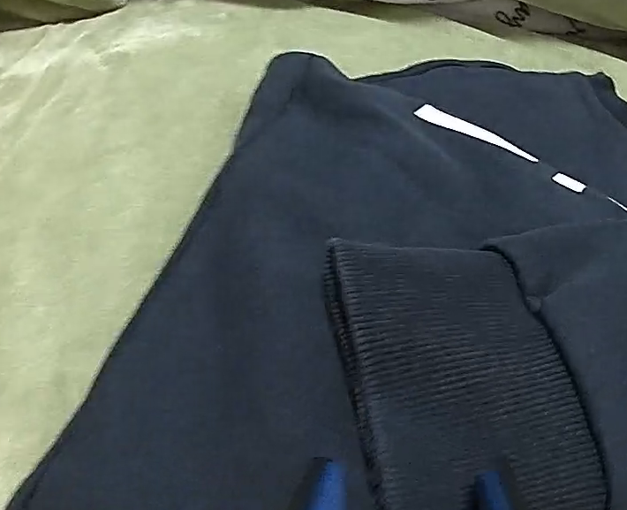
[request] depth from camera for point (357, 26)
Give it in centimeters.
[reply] About 37.2 centimeters.
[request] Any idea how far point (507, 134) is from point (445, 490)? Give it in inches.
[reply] They're about 7.6 inches apart.
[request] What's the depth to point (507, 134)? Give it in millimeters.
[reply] The camera is 254 millimeters from point (507, 134).
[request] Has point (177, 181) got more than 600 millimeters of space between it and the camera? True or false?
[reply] false
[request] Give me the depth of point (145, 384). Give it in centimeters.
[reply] About 14.1 centimeters from the camera.
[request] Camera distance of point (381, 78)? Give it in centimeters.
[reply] I'd estimate 30.5 centimeters.
